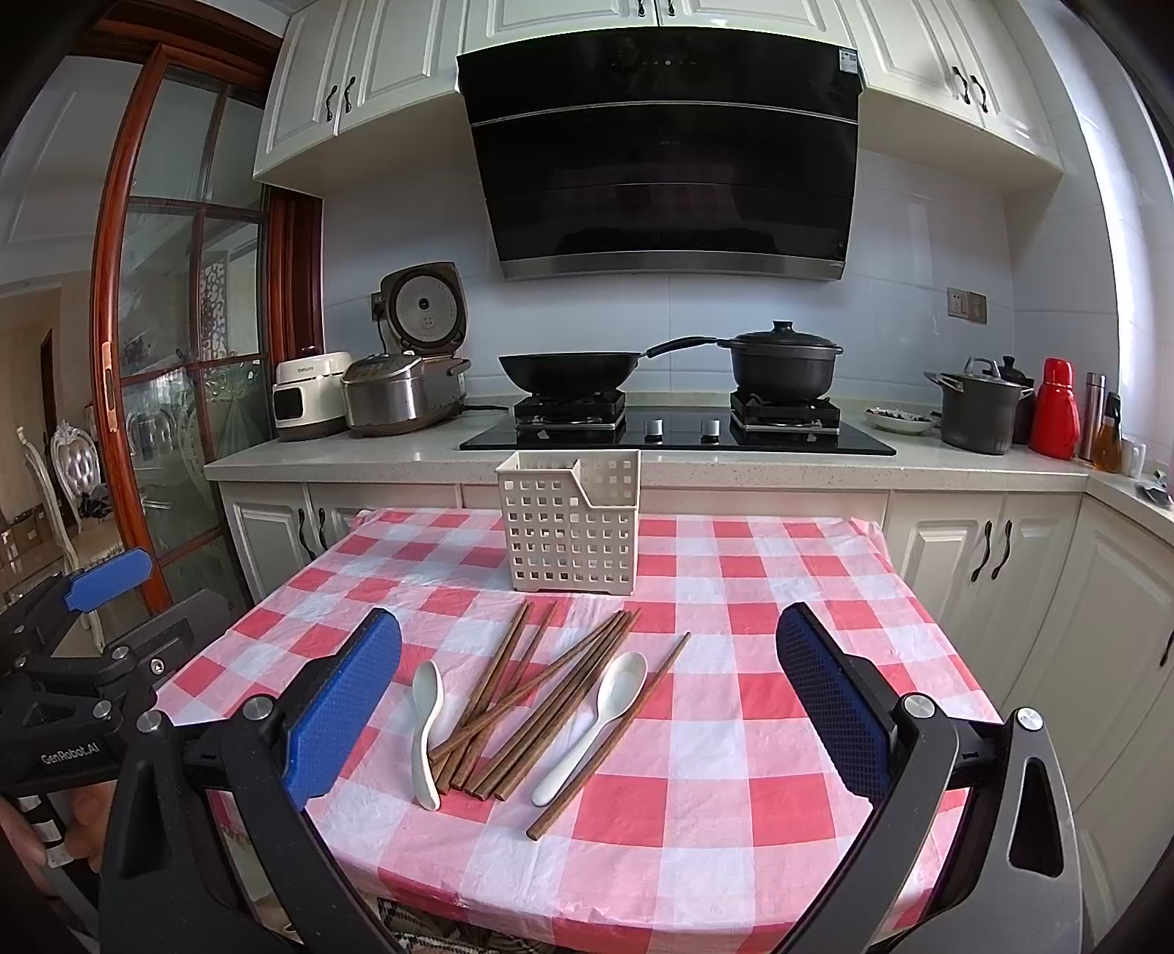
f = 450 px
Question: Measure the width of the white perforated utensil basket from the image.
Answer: 14.4 cm

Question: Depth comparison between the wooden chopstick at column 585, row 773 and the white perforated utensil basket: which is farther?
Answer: the white perforated utensil basket

